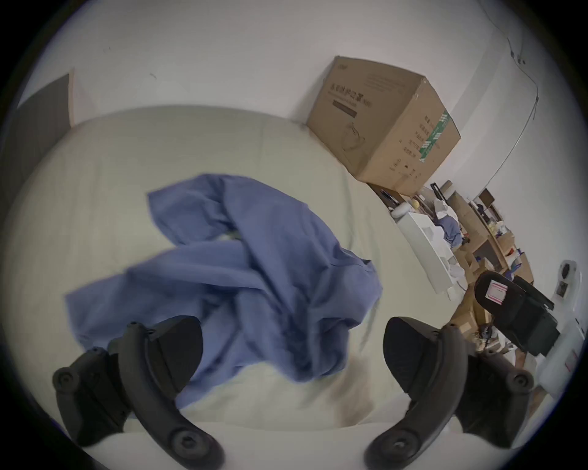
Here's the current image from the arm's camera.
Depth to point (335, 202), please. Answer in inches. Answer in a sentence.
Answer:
Point (335, 202) has a depth from the camera of 17.7 inches.
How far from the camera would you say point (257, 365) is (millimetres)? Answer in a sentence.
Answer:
Point (257, 365) has a depth from the camera of 171 millimetres.
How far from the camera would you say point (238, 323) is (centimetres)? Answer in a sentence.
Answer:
Point (238, 323) sits 18.7 centimetres from the camera.
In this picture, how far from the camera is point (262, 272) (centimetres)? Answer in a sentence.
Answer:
The range from the camera to point (262, 272) is 22.5 centimetres.
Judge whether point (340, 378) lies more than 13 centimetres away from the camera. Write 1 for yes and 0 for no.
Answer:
1
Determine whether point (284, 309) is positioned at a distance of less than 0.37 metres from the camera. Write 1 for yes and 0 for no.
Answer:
1
